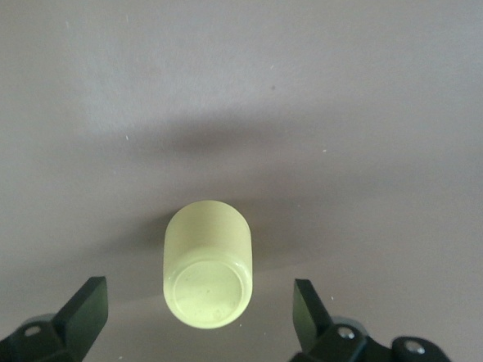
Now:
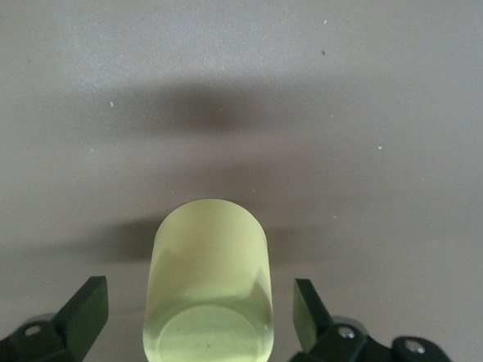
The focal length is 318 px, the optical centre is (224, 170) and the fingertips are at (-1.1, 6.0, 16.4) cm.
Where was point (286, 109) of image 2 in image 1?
[254, 130]
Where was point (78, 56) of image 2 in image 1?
[101, 106]
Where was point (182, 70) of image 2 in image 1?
[175, 109]
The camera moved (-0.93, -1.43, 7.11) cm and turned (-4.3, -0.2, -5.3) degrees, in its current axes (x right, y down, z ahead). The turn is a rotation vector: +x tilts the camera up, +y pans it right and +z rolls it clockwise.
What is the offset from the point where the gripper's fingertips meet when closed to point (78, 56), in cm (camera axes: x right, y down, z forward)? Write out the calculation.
Same point in image 1: (101, 106)
Lens distortion: small
Without the rotation = (101, 106) rotated by (4.3, 0.2, 5.3) degrees = (108, 70)
Shift in x = 108 − 78 = 30 px
Pixels from centre = 108 − 224 = -116 px
Depth = (focal length × move right − pixels from centre × move ahead) / shift = (318 × (-0.93) − (-116) × 7.11) / 30 = (-295.74 − (-824.76)) / 30 = 529.02 / 30 = 17.6 cm
Right of the camera = (x − centre x) × depth / focal length = (78 − 224) × 17.6 / 318 = -8.1 cm
Down from the camera = (y − centre y) × depth / focal length = (56 − 170) × 17.6 / 318 = -6.3 cm
Offset = (right, down, depth) − fingertips = (-8.1, -6.3, 17.6) − (-1.1, 6.0, 16.4) = (-7.0, -12.3, 1.2) cm
Would the fingertips close on that exact spot? no
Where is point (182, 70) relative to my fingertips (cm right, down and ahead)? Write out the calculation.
Same point in image 1: (175, 109)
Lens distortion: small
Without the rotation = (175, 109) rotated by (4.3, 0.2, 5.3) degrees = (182, 80)
Shift in y = 80 − 70 = 10 px
Pixels from centre = 80 − 170 = -90 px
Depth = (focal length × move down − pixels from centre × move ahead) / shift = (318 × (-1.43) − (-90) × 7.11) / 10 = (-454.74 − (-639.9)) / 10 = 185.16 / 10 = 18.5 cm
Right of the camera = (x − centre x) × depth / focal length = (182 − 224) × 18.5 / 318 = -2.4 cm
Down from the camera = (y − centre y) × depth / focal length = (70 − 170) × 18.5 / 318 = -5.8 cm
Offset = (right, down, depth) − fingertips = (-2.4, -5.8, 18.5) − (-1.1, 6.0, 16.4) = (-1.3, -11.8, 2.1) cm
Would the fingertips close on that exact spot? no
